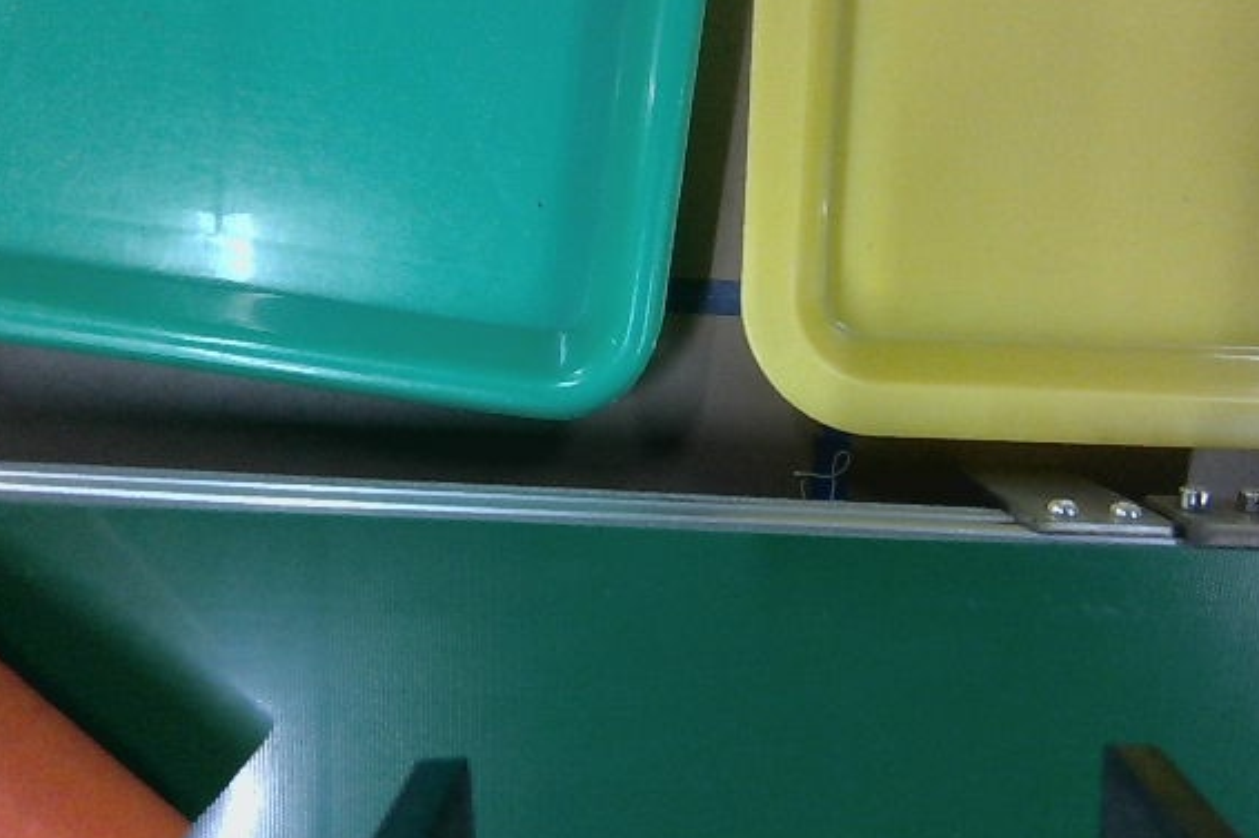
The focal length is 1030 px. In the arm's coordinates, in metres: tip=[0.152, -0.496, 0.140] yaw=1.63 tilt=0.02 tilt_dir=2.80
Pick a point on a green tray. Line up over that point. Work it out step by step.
Green tray: pixel (339, 130)
Going straight down, the gripper lands at: (753, 629)
Offset right in the picture ≈ -0.107 m
Offset up in the picture ≈ 0.124 m
Picture right, in the arm's axes = (cos(yaw), sin(yaw)) = (cos(1.63), sin(1.63)) = (-0.059, 0.998)
Picture up, in the arm's axes = (-sin(yaw), cos(yaw)) = (-0.998, -0.059)
Move = offset right · picture right + offset up · picture up = -0.107 · (-0.059, 0.998) + 0.124 · (-0.998, -0.059) = (-0.117, -0.114) m
Goal = tip + move = (0.152, -0.496) + (-0.117, -0.114) = (0.035, -0.610) m
Distance to move = √((-0.117)² + (-0.114)²) = 0.163 m
Lined up to begin with (within 0.02 m)? 0.163 ≥ 0.02, so no
